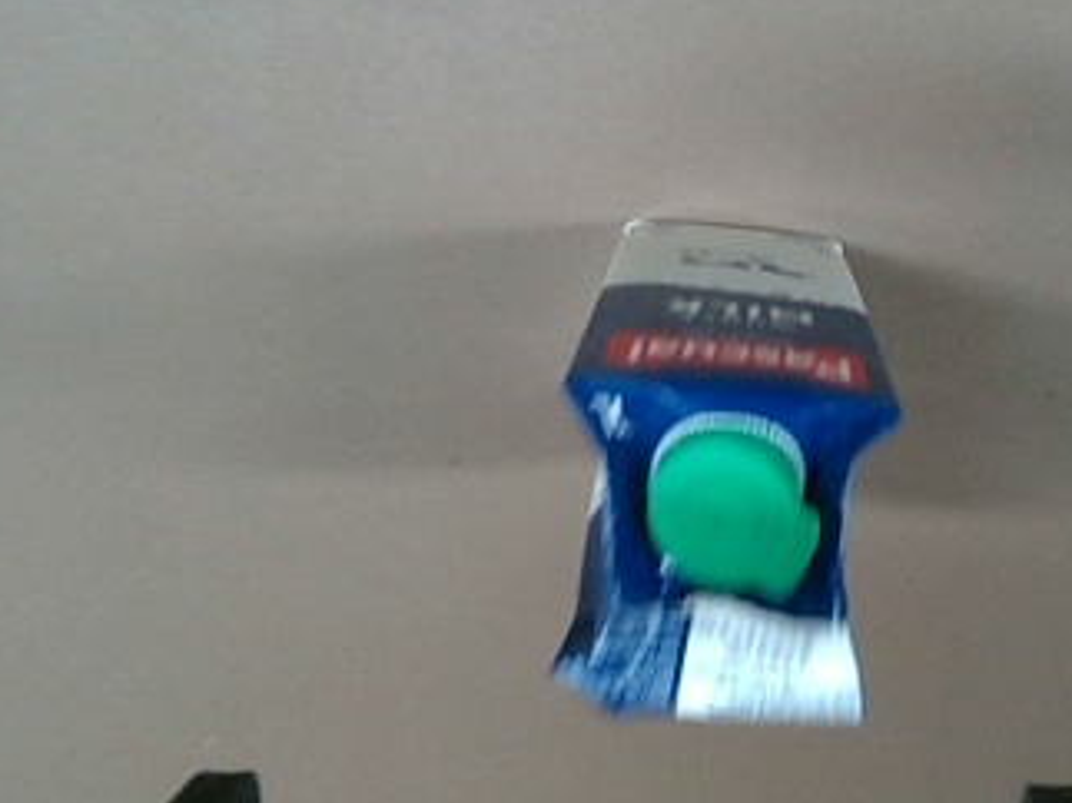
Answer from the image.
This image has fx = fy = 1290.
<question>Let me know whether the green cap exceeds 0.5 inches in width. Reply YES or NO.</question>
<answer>YES.</answer>
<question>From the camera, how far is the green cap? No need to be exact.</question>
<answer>10 inches.</answer>
